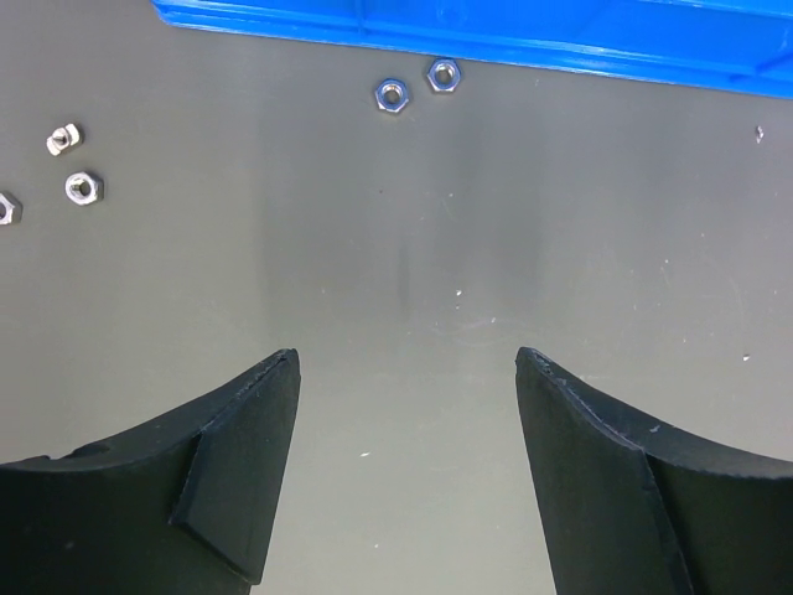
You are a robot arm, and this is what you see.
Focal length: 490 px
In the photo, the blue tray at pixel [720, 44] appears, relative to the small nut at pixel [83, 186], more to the right.
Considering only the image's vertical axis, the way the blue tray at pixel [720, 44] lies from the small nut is up.
